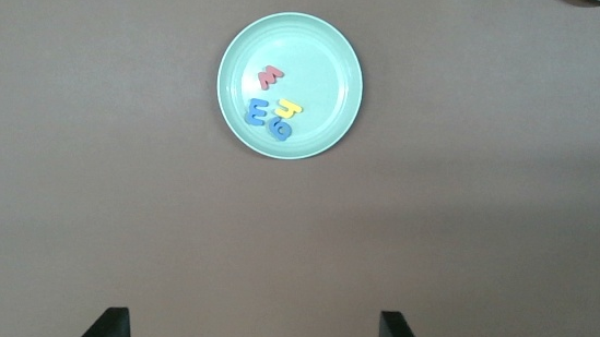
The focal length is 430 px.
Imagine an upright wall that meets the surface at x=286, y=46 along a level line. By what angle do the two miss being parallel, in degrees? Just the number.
89
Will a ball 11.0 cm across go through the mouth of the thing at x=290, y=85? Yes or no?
Yes.
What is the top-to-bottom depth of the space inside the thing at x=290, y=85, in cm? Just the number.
2.0
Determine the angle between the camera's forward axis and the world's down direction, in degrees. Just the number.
8
